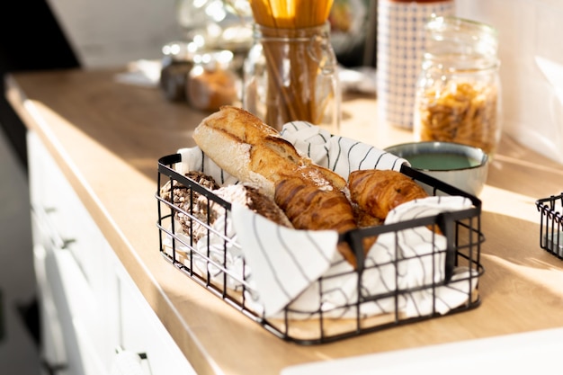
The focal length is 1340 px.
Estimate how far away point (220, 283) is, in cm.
147.9
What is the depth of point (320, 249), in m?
1.326
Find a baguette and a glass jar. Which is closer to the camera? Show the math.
Baguette: at (256, 152), depth ≈ 156.9 cm
Glass jar: at (459, 84), depth ≈ 192.4 cm
Depths: 156.9 < 192.4
Closer to the camera: baguette
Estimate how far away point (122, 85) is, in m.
2.557
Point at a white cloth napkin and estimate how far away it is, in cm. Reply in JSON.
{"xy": [318, 251], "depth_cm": 132.7}
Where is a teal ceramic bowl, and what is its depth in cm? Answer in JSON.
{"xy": [447, 163], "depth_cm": 175.2}
